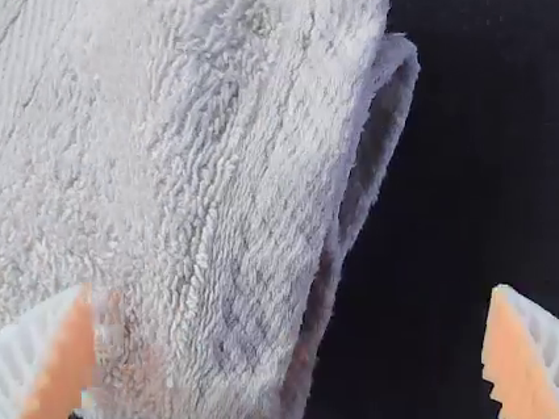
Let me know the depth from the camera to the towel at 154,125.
It's about 11.4 cm away.
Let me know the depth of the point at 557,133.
It's about 13.5 cm away.
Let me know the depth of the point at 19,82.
It's about 13.0 cm away.
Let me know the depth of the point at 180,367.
It's about 10.9 cm away.
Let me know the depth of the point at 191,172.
It's about 11.0 cm away.
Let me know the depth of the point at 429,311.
It's about 13.5 cm away.
